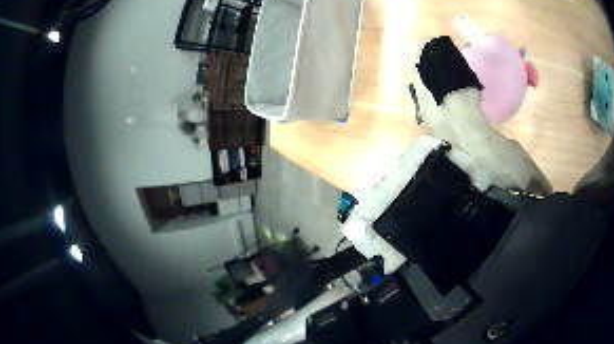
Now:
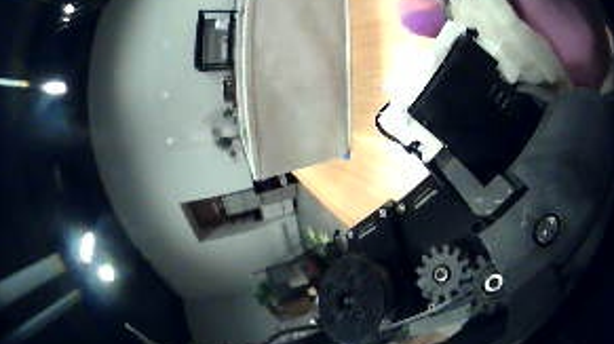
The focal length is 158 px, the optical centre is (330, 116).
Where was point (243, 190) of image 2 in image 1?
[202, 182]
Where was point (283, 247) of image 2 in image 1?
[239, 246]
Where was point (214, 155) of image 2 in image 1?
[175, 139]
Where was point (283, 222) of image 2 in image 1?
[239, 220]
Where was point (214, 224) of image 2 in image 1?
[168, 215]
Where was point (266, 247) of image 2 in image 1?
[222, 244]
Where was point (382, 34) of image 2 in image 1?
[384, 37]
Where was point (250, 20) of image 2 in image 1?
[309, 2]
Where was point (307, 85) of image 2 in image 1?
[331, 58]
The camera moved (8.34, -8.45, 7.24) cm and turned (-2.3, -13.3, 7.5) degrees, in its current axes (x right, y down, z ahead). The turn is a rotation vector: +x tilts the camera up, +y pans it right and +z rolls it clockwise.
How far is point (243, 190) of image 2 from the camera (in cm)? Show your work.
Match in image 1: (202, 182)
Lens distortion: too large to triangulate
Depth by eye ≈ 228.4 cm
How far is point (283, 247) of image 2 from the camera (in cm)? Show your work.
Match in image 1: (239, 246)
Lens distortion: too large to triangulate
Depth by eye ≈ 286.7 cm
